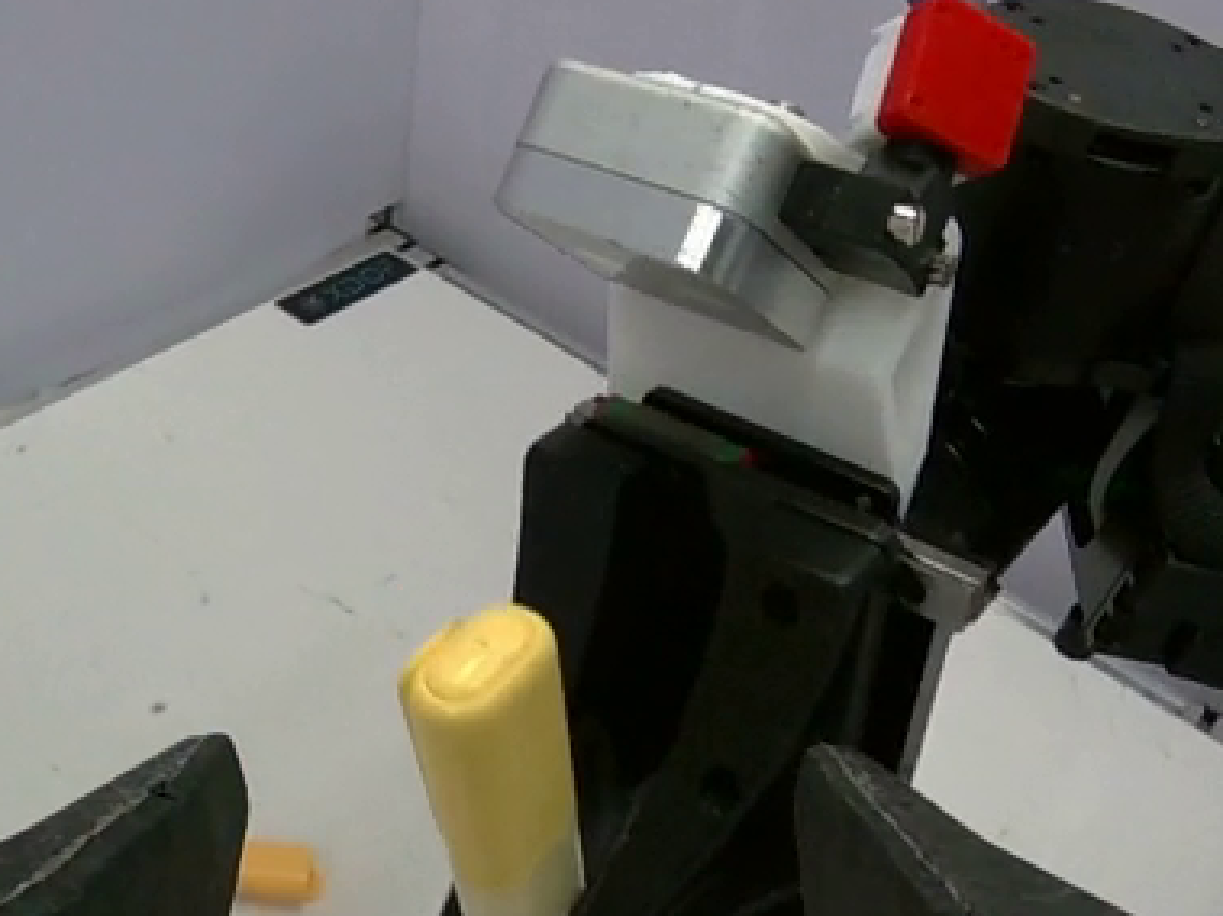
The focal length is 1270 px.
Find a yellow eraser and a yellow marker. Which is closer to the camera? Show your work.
Yellow eraser: at (279, 872), depth ≈ 54.0 cm
Yellow marker: at (479, 695), depth ≈ 16.6 cm
Compare the depths: 16.6 < 54.0
Closer to the camera: yellow marker
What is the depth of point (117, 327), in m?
0.805
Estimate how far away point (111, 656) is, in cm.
62.4
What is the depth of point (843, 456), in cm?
20.6
